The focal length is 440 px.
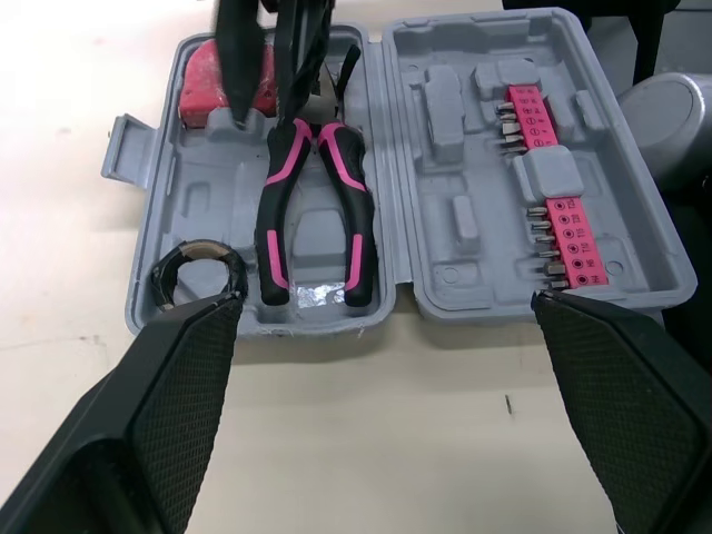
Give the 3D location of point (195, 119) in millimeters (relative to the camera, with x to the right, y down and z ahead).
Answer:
(-92, -85, 249)

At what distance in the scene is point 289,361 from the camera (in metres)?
0.196

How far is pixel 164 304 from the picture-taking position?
0.198 metres

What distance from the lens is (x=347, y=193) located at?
0.215 metres

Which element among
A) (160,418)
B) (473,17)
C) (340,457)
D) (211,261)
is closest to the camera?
(160,418)

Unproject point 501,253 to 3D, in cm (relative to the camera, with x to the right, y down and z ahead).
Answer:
(6.7, -0.6, 19.9)

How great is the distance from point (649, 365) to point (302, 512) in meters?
0.148

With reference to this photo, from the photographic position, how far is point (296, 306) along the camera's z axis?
200 millimetres

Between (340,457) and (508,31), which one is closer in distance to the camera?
(340,457)

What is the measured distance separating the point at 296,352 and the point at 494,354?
0.287 feet

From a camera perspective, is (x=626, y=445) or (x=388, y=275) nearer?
(x=626, y=445)

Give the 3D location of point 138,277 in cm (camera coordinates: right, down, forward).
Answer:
(-10.0, 0.5, 20.1)

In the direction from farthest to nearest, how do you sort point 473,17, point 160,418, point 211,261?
point 473,17, point 211,261, point 160,418

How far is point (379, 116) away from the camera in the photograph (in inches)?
9.70

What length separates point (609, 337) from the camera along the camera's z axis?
0.238 ft

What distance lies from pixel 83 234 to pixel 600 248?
268 mm

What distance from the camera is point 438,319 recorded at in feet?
0.601

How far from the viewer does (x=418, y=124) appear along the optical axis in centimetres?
23.7

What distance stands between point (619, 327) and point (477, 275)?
4.82 inches

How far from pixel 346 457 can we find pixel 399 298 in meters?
0.071

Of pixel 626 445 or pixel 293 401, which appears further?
pixel 293 401

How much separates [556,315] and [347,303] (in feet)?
0.368

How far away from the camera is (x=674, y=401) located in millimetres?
59
